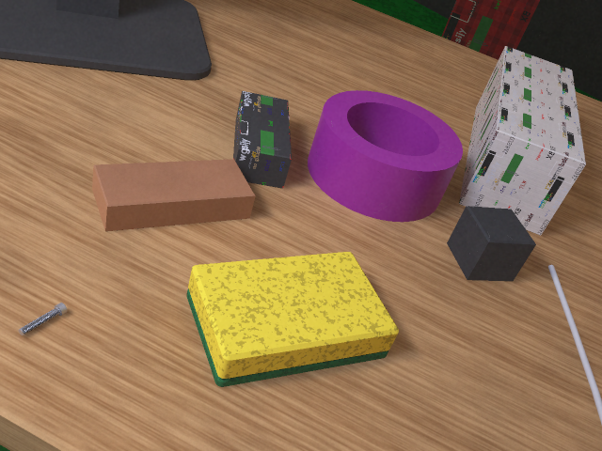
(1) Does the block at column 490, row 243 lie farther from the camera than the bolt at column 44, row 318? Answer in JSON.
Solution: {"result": true}
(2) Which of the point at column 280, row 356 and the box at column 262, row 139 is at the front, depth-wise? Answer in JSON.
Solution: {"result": "point at column 280, row 356"}
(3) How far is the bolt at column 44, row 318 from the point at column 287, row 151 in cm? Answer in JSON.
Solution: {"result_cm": 21.0}
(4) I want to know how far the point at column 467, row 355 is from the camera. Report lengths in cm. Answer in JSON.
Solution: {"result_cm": 38.9}
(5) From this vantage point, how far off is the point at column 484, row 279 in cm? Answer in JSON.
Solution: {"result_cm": 44.8}
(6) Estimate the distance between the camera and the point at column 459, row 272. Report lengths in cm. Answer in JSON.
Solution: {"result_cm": 45.0}
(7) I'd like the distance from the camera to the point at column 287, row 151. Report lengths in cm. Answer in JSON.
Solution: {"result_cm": 46.3}
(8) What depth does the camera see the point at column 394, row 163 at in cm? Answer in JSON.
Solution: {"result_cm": 45.0}
